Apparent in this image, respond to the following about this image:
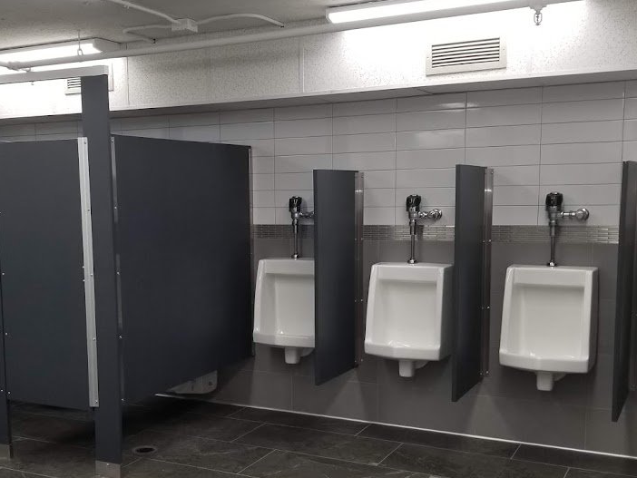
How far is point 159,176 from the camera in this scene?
4313 millimetres

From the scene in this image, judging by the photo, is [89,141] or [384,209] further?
[384,209]

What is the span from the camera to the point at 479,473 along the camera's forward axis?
414cm

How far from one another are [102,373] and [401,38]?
239cm

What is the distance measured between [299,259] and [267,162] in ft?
2.33

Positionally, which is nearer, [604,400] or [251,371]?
[604,400]

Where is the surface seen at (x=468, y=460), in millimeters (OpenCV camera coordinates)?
(812, 1202, 4338)

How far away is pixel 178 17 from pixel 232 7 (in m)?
0.37

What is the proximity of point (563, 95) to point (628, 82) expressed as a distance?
0.32 m

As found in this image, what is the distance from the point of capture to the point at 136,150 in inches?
161

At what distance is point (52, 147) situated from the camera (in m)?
3.97

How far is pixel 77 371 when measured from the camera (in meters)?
4.01

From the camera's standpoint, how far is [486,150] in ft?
15.3

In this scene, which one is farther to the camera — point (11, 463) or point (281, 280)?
point (281, 280)

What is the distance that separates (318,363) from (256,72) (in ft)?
5.79

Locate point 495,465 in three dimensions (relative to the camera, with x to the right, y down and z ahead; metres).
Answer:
(0.94, 1.21, 4.25)

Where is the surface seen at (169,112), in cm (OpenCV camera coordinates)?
(-103, -87, 546)

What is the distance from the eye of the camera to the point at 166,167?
14.4 feet

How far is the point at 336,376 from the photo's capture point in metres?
4.80

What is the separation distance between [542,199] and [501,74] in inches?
29.6

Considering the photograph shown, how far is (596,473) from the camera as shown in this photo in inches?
164
